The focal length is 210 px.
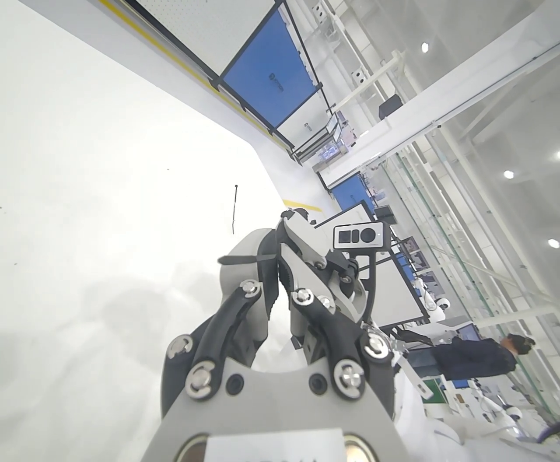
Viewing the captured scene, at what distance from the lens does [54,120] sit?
21.8cm

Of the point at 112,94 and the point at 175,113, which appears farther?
the point at 175,113

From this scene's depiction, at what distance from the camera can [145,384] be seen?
18.4cm

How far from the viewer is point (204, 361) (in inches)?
2.67

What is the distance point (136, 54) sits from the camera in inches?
50.31

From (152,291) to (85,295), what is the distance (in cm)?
5.9

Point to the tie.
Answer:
[244, 258]

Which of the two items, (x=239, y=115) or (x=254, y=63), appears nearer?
(x=254, y=63)

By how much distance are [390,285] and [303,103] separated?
9.127 ft

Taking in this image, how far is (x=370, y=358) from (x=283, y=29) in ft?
8.512

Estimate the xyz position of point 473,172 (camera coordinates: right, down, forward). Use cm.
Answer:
(362.3, -132.3, 356.7)

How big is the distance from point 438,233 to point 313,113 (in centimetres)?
369.4

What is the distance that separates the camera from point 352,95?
3.893m

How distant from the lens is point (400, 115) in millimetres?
2847

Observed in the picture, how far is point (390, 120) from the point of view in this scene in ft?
9.712

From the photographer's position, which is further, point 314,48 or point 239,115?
point 314,48

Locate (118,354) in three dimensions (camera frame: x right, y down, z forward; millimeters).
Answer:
(-145, 101, 178)

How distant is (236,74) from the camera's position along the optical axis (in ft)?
6.426
